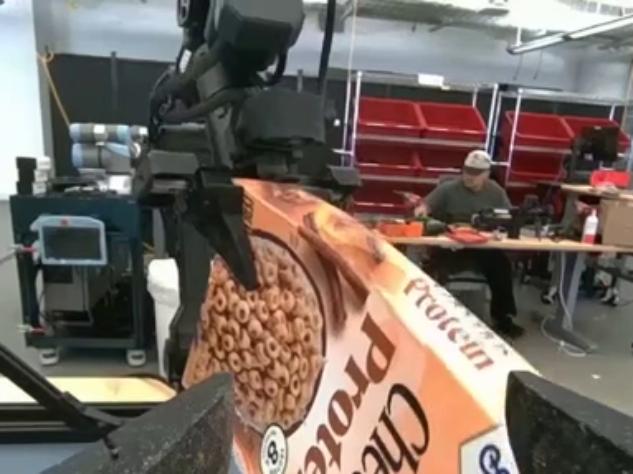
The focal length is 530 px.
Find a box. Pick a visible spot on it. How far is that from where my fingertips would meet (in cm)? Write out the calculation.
Where the fingertips would meet: at (368, 390), depth ≈ 10.9 cm
Box: at (623, 213), depth ≈ 311.2 cm
Ahead = object depth − fingertip depth = 311.2 − 10.9 = 300.3 cm
Right of the fingertips ≈ 179.8 cm
Down from the fingertips ≈ -52.7 cm
Total distance = √(ahead² + right² + down²) = √(300.3² + 179.8² + (-52.7)²) = 354.0 cm
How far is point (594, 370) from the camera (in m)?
3.074
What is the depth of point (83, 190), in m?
2.509
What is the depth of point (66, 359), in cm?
272.4
